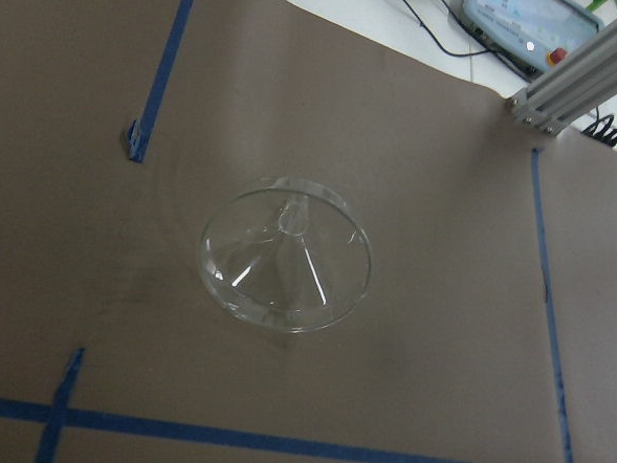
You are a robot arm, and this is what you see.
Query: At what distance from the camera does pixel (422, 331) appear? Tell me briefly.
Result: The camera is separated from pixel (422, 331) by 404 mm.
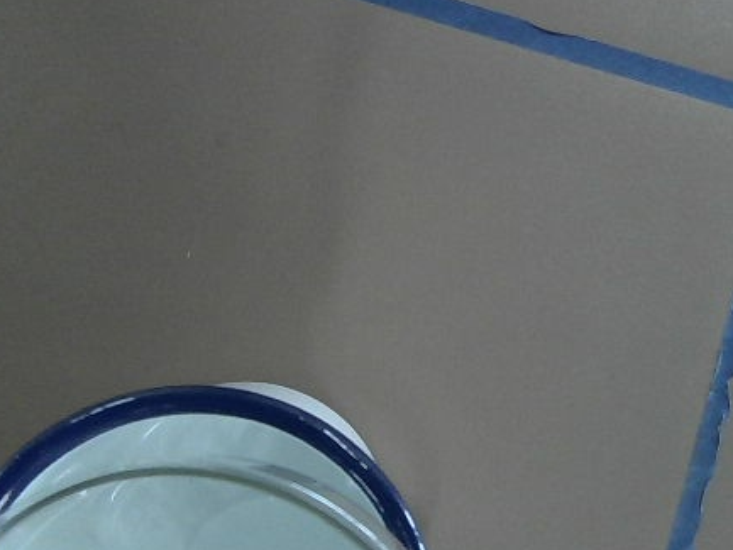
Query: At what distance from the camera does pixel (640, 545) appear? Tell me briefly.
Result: The camera is separated from pixel (640, 545) by 279 mm.
